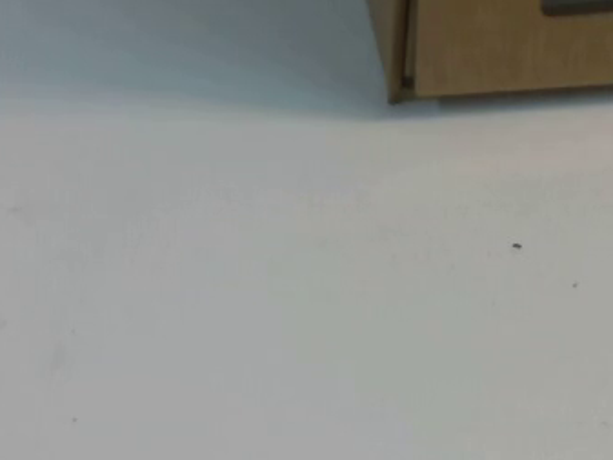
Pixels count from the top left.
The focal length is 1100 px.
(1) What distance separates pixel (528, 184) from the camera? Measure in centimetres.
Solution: 39.4
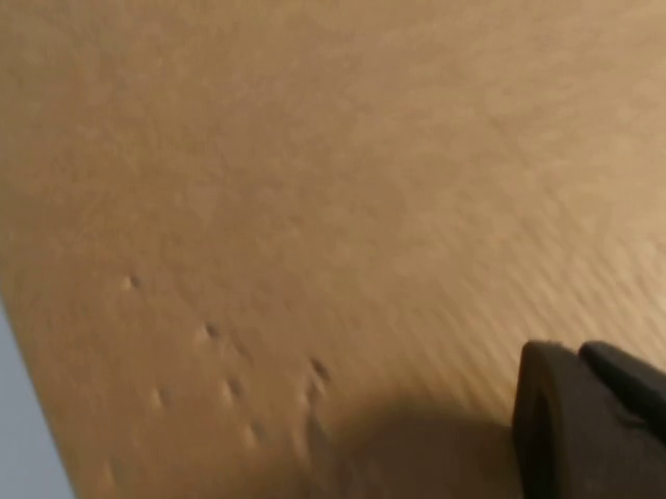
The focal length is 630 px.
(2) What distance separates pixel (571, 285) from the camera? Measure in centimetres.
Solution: 13.4
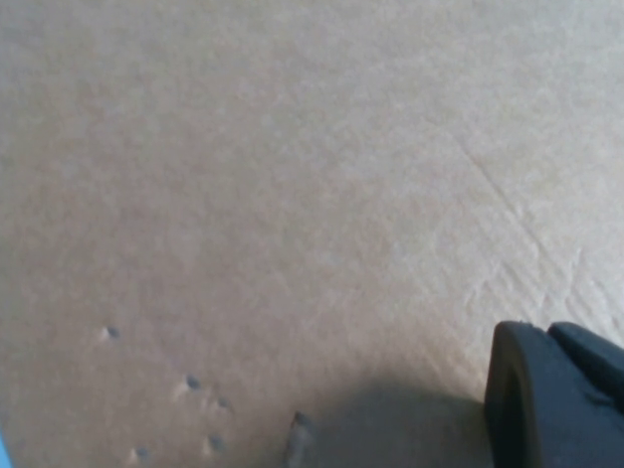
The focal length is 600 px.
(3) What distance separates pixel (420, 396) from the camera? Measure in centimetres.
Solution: 12.3
